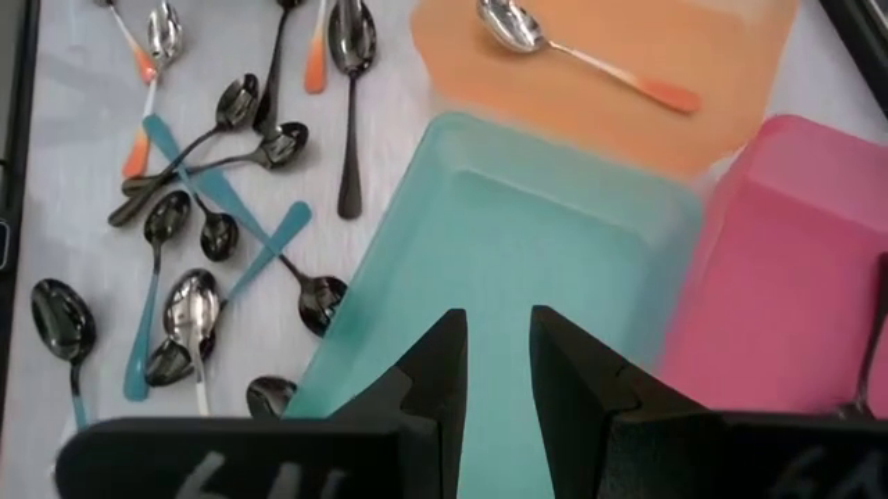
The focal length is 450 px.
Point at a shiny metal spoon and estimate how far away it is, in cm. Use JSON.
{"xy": [269, 390], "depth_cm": 30.6}
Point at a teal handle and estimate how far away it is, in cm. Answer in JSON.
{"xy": [133, 381], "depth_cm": 33.4}
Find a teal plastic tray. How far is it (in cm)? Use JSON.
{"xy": [525, 226], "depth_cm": 35.0}
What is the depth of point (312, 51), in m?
0.41
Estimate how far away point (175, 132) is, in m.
0.40
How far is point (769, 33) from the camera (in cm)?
38.0
